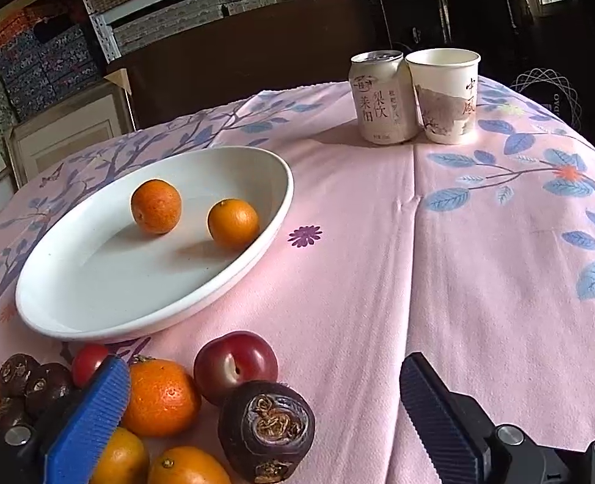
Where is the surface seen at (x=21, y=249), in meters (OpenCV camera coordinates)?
(-0.356, 0.006, 0.394)

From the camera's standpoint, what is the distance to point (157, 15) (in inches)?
40.84

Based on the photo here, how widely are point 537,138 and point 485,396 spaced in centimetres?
26.8

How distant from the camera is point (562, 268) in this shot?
0.610ft

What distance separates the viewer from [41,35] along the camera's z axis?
3.608 feet

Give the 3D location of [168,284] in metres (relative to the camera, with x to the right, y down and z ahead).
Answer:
(-0.095, 0.031, 0.264)

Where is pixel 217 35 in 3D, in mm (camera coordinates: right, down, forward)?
(-240, -653, 1040)

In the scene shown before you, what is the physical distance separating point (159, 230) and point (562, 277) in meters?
0.310

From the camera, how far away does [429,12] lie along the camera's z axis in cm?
86.6

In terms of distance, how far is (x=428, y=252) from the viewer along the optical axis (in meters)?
0.234

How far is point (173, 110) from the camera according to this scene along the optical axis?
1168mm

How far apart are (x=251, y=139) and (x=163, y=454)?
392 millimetres

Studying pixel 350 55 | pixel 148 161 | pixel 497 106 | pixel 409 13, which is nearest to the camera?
pixel 497 106

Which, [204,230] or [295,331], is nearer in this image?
[295,331]

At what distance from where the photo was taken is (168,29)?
1068 millimetres

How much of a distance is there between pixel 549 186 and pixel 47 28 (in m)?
1.729

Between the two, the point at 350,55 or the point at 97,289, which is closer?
the point at 97,289

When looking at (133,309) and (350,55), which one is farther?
(350,55)

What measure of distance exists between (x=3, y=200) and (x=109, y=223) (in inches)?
54.02

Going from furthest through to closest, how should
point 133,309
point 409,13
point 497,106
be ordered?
point 409,13
point 497,106
point 133,309

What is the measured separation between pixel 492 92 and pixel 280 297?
0.388 m

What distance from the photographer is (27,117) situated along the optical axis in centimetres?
126.5

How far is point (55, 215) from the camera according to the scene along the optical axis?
0.448m
